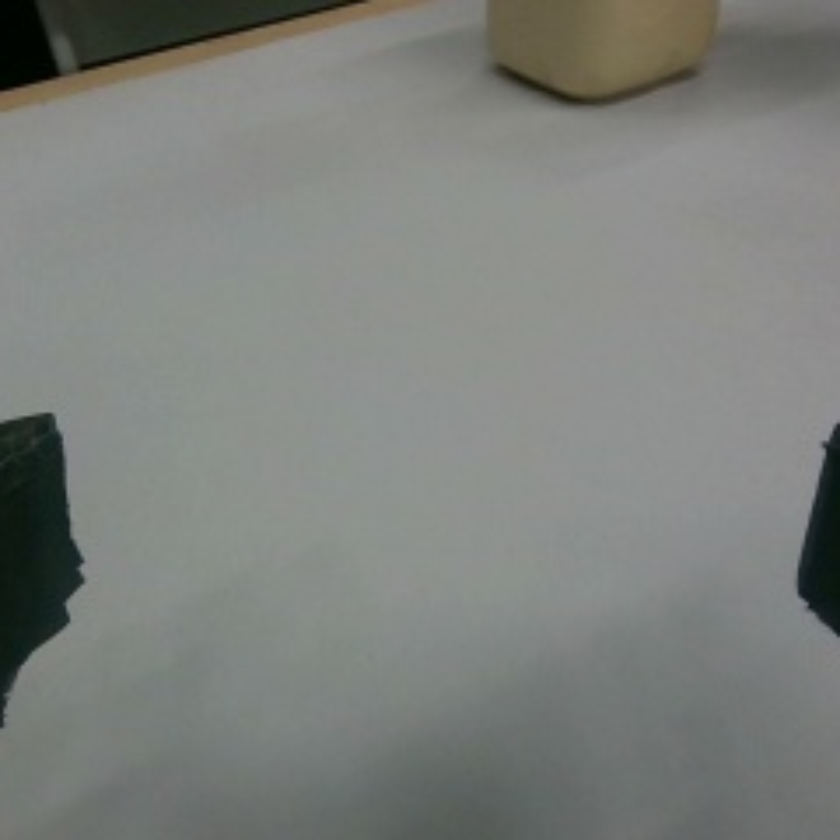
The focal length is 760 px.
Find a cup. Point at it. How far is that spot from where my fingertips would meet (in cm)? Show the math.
Where the fingertips would meet: at (428, 471), depth ≈ 11.4 cm
Cup: at (603, 47), depth ≈ 31.3 cm
Ahead = object depth - fingertip depth = 31.3 - 11.4 = 19.9 cm
Right of the fingertips ≈ 9.0 cm
Down from the fingertips ≈ -16.2 cm
Total distance = sqrt(ahead^2 + right^2 + down^2) = sqrt(19.9^2 + 9.0^2 + (-16.2)^2) = 27.2 cm
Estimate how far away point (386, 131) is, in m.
0.330
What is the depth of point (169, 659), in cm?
15.5
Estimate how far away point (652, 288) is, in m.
0.233
